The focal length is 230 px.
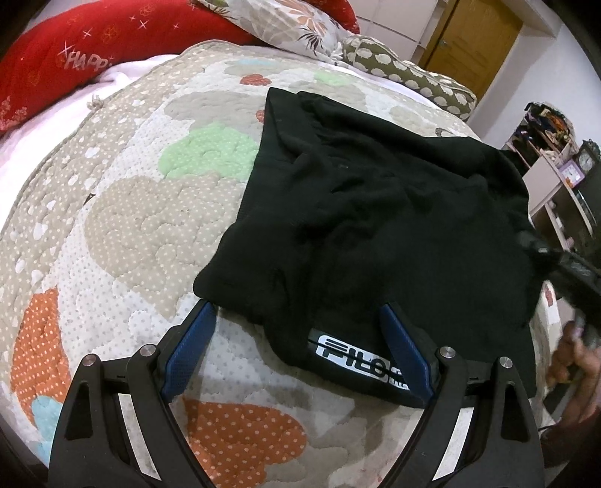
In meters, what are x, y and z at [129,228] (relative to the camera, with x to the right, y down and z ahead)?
(-0.114, -0.012, 0.127)

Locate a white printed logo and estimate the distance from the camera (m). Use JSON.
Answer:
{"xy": [360, 355], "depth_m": 0.102}

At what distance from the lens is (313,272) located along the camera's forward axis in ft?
0.410

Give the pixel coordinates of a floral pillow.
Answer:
(285, 26)

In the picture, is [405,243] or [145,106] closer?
[405,243]

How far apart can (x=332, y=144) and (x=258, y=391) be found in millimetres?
205

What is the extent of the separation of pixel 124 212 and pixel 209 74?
273mm

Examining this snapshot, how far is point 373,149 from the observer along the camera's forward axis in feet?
0.672

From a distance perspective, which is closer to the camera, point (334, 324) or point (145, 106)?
point (334, 324)

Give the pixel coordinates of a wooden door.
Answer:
[473, 41]

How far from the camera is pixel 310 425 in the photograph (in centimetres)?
9.1

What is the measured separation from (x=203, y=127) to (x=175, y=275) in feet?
0.516

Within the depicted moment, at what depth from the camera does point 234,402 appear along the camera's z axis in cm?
9.0

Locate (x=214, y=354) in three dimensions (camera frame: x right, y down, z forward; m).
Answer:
(-0.041, 0.054, 0.101)

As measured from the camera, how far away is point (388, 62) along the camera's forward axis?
42.2 cm

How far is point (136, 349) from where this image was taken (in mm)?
91

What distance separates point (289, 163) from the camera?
0.177 metres

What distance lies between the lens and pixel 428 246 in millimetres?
147

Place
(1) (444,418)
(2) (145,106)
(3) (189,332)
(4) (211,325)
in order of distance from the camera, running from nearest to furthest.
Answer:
(1) (444,418) < (3) (189,332) < (4) (211,325) < (2) (145,106)

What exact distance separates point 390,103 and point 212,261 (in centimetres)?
40.4
